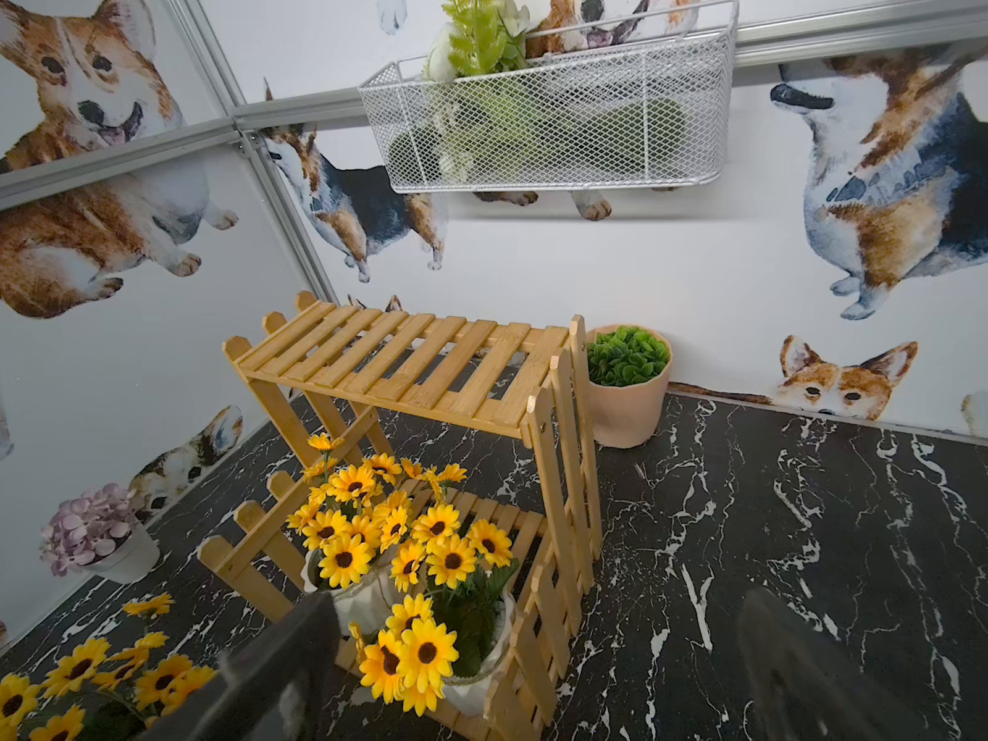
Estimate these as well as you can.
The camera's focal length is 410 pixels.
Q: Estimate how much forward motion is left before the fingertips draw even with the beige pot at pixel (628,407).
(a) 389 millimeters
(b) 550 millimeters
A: a
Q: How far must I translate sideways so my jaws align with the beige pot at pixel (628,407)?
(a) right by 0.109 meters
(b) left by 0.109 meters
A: a
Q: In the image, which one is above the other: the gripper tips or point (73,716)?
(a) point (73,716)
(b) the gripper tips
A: b
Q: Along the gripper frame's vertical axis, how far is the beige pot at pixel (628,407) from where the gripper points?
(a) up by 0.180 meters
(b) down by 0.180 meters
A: b
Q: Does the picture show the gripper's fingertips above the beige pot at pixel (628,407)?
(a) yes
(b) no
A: b
